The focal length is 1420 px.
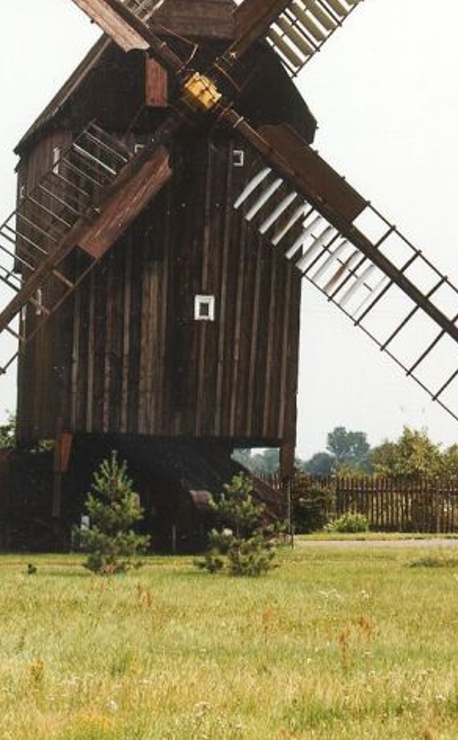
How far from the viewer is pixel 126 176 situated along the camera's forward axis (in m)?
18.1

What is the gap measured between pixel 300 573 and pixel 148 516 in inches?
85.9

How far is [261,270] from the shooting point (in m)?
18.5

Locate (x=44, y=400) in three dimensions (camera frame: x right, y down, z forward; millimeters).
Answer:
(-2347, 390, 18086)

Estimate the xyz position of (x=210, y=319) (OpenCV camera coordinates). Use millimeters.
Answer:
(-231, -652, 18196)

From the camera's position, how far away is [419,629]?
12362 mm

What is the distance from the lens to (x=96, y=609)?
1343cm

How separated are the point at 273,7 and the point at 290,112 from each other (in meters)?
1.43

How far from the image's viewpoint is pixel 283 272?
738 inches

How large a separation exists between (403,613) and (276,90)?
8.45 m

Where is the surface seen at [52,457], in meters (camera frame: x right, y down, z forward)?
(-2.22, 1.09, 17.88)

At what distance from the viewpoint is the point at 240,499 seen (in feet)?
57.1

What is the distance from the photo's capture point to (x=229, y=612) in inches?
527

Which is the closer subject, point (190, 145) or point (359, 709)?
point (359, 709)

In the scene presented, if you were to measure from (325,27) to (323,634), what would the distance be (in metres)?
10.1

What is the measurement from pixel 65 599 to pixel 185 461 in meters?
4.24

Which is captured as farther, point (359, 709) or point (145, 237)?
point (145, 237)

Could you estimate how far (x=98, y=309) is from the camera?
18.1 m

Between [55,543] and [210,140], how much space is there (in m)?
5.64

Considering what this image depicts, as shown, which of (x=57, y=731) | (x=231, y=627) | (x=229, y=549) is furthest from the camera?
(x=229, y=549)

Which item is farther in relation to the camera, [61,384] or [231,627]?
[61,384]

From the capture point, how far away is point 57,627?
39.6 ft

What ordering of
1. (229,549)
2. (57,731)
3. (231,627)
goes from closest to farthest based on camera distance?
(57,731) < (231,627) < (229,549)
